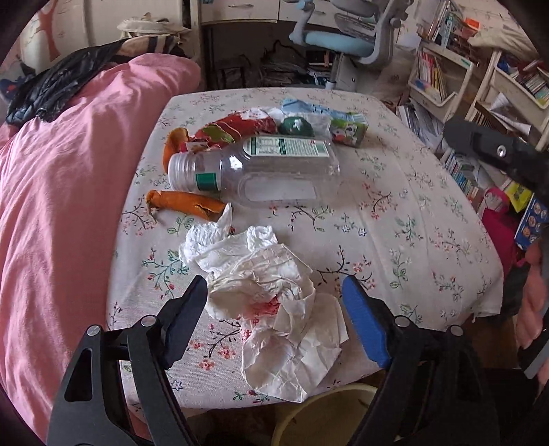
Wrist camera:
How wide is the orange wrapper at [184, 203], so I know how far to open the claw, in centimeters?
1.9 centimeters
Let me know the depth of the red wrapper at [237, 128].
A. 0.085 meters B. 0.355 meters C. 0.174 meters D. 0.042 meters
C. 0.174 meters
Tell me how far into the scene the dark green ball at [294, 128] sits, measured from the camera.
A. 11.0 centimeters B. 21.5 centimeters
B. 21.5 centimeters
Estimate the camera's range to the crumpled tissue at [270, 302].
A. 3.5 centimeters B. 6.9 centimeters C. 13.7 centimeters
C. 13.7 centimeters
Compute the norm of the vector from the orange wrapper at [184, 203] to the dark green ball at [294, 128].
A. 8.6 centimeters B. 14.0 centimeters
B. 14.0 centimeters
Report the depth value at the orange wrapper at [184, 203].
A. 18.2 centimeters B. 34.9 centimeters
A. 18.2 centimeters
